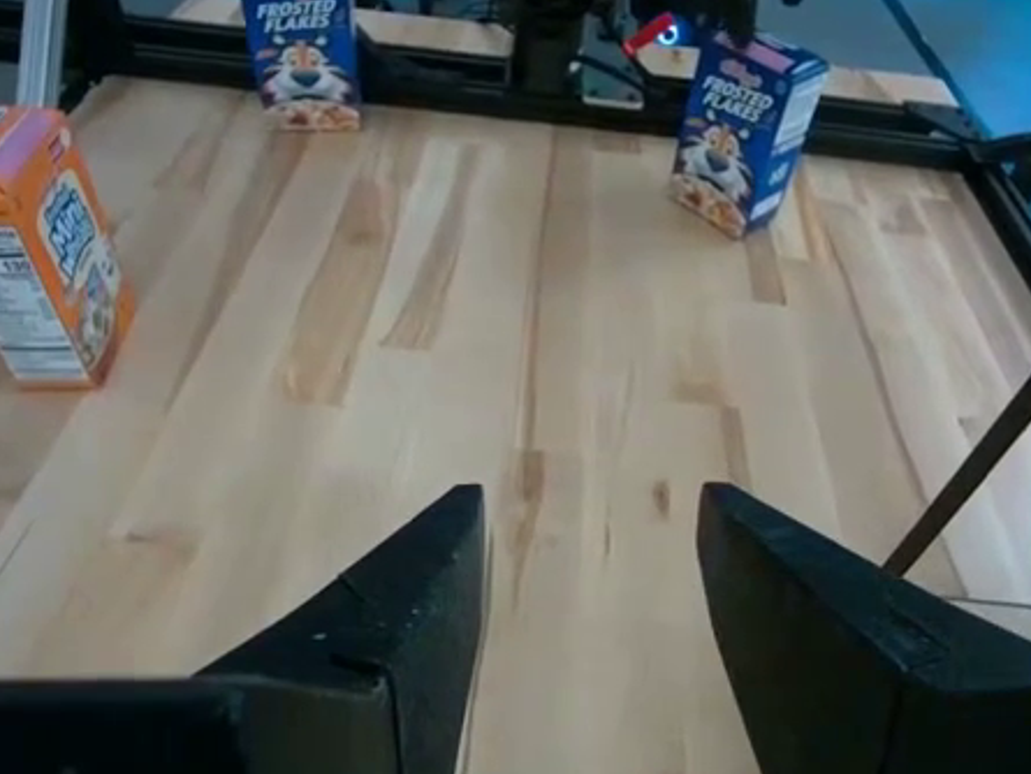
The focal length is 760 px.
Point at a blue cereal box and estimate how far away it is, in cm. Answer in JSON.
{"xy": [756, 86], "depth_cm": 47.8}
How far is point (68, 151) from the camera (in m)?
0.36
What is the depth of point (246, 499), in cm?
36.3
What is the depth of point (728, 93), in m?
0.49
